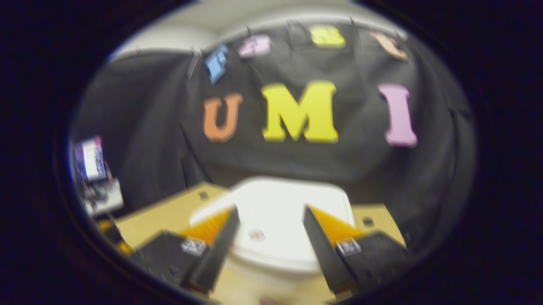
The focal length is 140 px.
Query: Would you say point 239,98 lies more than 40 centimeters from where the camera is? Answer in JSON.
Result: {"answer": true}
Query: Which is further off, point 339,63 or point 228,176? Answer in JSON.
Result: {"answer": "point 228,176"}
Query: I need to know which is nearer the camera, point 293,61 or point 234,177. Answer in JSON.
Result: {"answer": "point 293,61"}
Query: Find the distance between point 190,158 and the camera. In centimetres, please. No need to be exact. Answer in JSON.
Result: {"answer_cm": 91}
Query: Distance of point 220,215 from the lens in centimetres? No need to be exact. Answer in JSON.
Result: {"answer_cm": 12}
